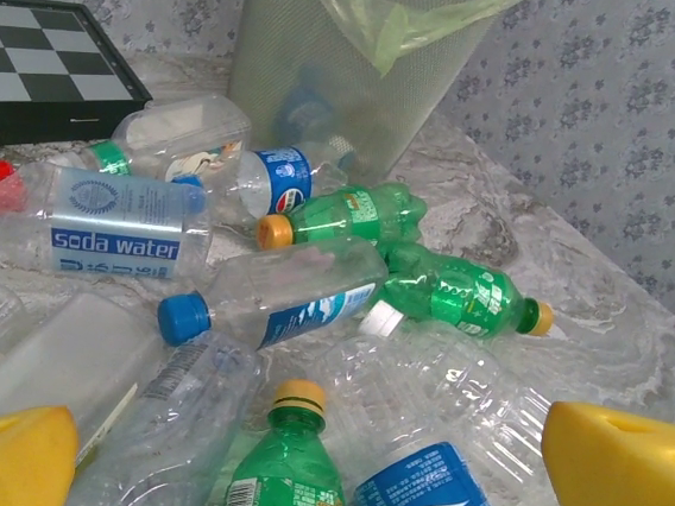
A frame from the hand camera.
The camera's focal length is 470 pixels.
Shift the hand to face the green bottle at column 289, row 482: how much over and up or down?
=> left: 0.7 centimeters / down: 11.0 centimeters
How much further along its pointing direction must the tool tip go to reach the level of the green bottle at column 289, row 482?
=> 7.5 centimeters
